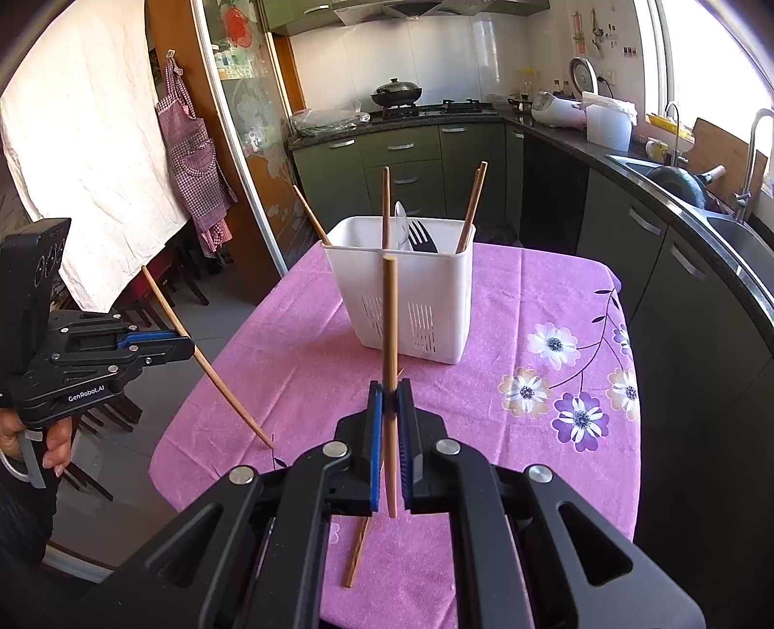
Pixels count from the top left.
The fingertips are 0.176 m off the work surface.
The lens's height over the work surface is 0.291 m.
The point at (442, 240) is 0.136 m above the work surface.
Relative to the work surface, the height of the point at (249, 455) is 0.000 m.
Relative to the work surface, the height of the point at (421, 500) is 0.214 m.
